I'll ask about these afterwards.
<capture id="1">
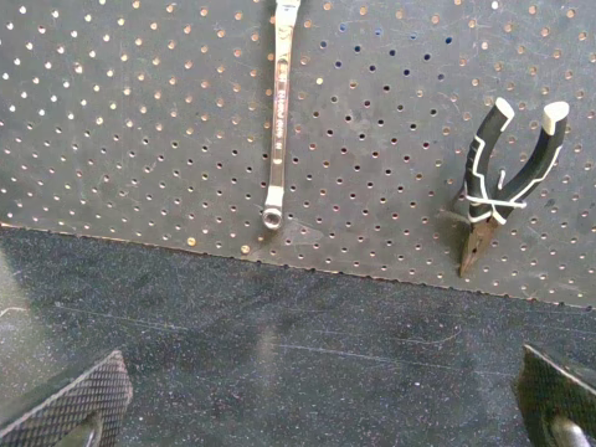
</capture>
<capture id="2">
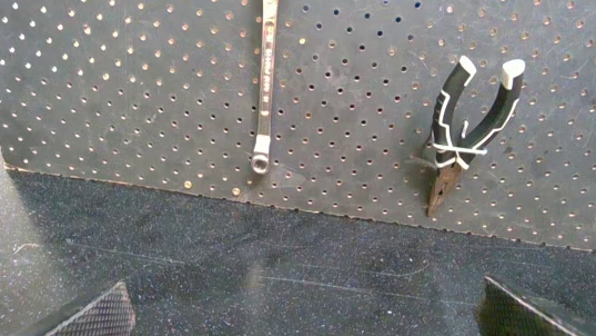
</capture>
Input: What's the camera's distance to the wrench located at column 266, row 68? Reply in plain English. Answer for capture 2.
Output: Somewhere near 12.4 inches.
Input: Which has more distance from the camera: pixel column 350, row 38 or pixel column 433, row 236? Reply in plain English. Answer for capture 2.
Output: Pixel column 433, row 236.
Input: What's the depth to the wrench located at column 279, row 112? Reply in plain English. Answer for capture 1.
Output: Somewhere near 12.4 inches.
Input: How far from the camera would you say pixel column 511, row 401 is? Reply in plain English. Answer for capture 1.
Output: That's 10.5 inches.
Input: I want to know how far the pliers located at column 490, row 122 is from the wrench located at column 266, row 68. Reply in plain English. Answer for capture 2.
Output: ~7.4 inches
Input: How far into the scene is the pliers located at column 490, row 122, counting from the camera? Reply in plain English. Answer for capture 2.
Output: Depth: 11.1 inches.
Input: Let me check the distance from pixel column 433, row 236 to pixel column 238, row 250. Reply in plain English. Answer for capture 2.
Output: Straight line: 7.7 inches.
